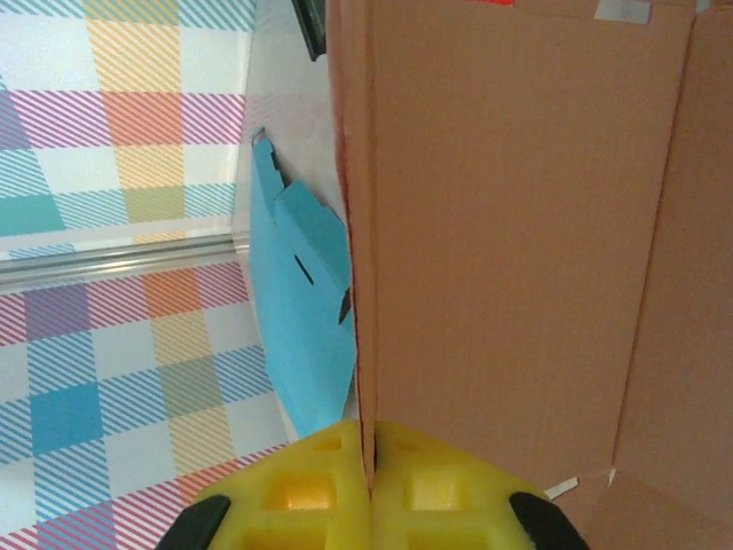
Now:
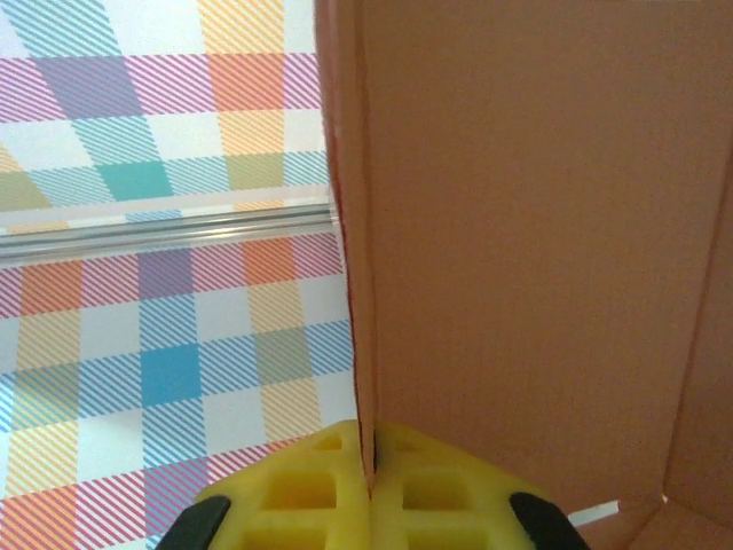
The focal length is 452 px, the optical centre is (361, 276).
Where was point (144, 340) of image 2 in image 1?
[34, 384]
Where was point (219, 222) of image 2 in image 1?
[117, 256]
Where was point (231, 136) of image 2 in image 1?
[129, 170]
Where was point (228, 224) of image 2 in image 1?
[127, 257]
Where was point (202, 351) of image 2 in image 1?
[102, 389]
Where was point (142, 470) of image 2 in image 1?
[35, 525]
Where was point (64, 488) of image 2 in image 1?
out of view
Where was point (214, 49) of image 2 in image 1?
[109, 87]
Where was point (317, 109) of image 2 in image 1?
[216, 144]
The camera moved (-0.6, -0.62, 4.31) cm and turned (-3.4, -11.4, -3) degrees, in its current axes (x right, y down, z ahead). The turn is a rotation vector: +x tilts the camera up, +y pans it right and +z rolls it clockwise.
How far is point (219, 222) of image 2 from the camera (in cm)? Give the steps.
Same point in image 1: (117, 256)
Lens distortion: small
Without the rotation = (117, 256) rotated by (3.4, 11.4, 3) degrees = (224, 222)
Parallax in x = 224 - 219 = 5 px, too small to triangulate
Depth ~ 79.1 cm
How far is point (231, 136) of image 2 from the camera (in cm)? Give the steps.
Same point in image 1: (129, 170)
Lens distortion: small
Without the rotation = (129, 170) rotated by (3.4, 11.4, 3) degrees = (237, 141)
Parallax in x = 237 - 231 = 6 px, too small to triangulate
Depth ~ 62.9 cm
